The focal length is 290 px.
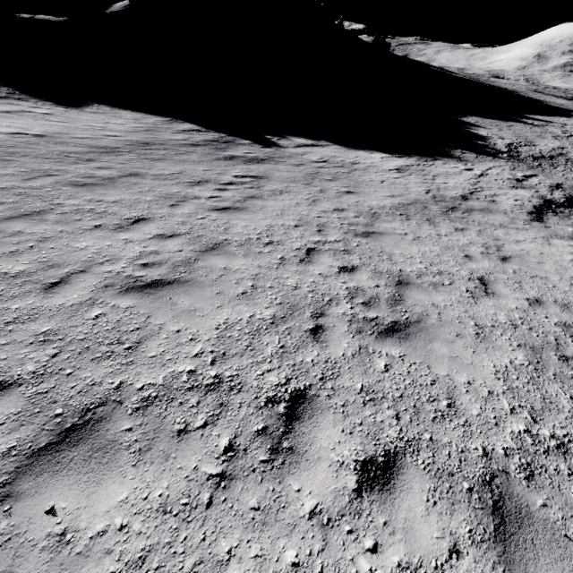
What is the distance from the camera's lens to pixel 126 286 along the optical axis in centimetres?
470

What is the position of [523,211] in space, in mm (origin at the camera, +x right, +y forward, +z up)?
(10158, 12289, 3207)

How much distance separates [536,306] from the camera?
6094 mm

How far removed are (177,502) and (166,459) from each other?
1.26 ft

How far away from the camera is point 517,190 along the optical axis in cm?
1479

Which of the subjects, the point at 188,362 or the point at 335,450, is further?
the point at 188,362

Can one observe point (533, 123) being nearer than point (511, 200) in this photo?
No

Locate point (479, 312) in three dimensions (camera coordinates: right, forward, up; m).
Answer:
(3.75, 5.57, -0.51)

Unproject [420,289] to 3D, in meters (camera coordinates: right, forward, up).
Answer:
(2.81, 6.02, -0.07)

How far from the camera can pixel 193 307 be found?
4500mm

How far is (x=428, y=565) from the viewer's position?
2.28 meters

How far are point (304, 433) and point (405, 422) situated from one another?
1.22 m

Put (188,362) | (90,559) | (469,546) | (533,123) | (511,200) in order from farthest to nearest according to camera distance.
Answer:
1. (533,123)
2. (511,200)
3. (188,362)
4. (469,546)
5. (90,559)

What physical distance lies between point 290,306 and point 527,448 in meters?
3.48

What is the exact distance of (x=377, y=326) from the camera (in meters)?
4.77

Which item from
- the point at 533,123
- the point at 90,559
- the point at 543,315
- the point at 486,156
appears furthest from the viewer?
the point at 533,123

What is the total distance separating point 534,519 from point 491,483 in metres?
0.38

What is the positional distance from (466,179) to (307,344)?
1615cm

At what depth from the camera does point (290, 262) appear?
6188 millimetres

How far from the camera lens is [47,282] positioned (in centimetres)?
449

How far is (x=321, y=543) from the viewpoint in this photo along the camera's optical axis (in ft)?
7.55

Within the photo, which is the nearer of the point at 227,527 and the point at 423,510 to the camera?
the point at 227,527

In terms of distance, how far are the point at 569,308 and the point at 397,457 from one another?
611 centimetres
